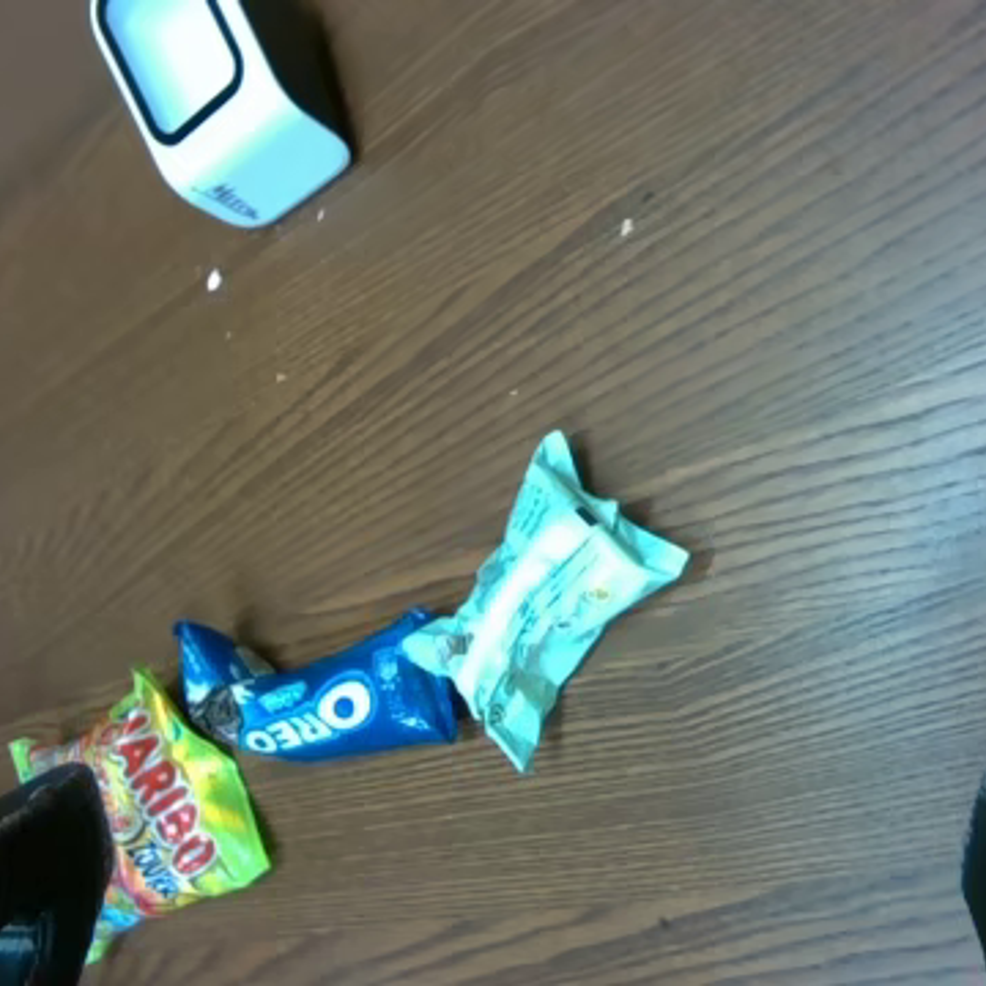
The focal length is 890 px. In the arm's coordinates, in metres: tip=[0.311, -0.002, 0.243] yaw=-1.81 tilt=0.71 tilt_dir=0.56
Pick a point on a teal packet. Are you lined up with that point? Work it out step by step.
Teal packet: at (579, 562)
Spot straight below the gripper: (909, 619)
Offset right in the image ≈ -0.112 m
Offset up in the image ≈ 0.018 m
Image right, in the arm's axes = (cos(yaw), sin(yaw)) = (cos(-1.81), sin(-1.81)) = (-0.237, -0.972)
Image up, in the arm's axes = (-sin(yaw), cos(yaw)) = (0.972, -0.237)
Move = offset right × image right + offset up × image up = -0.112 × (-0.237, -0.972) + 0.018 × (0.972, -0.237) = (0.044, 0.105) m
Goal = tip + move = (0.311, -0.002) + (0.044, 0.105) = (0.355, 0.103) m
Length of the move = √(0.044² + 0.105²) = 0.114 m
Lined up (within 0.02 m)? 0.114 ≥ 0.02, so no
